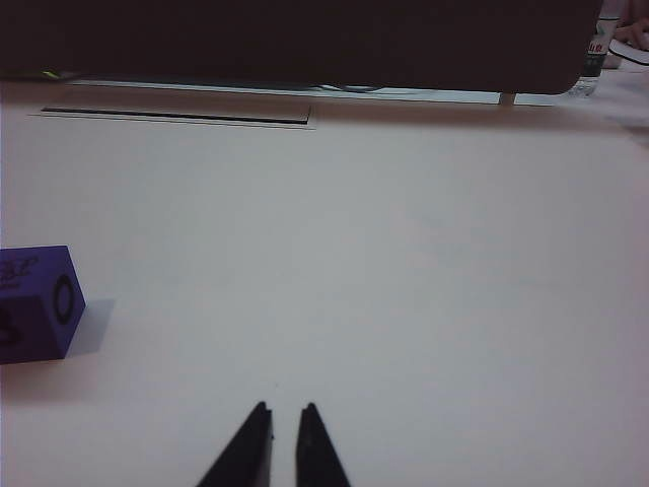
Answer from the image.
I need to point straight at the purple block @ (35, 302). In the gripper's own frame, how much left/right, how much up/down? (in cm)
left: 15.4 centimetres, then down: 7.9 centimetres

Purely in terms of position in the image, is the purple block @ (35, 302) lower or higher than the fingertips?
higher

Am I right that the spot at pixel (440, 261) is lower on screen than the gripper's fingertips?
no

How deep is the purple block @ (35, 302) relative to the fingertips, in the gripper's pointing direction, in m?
0.133 metres

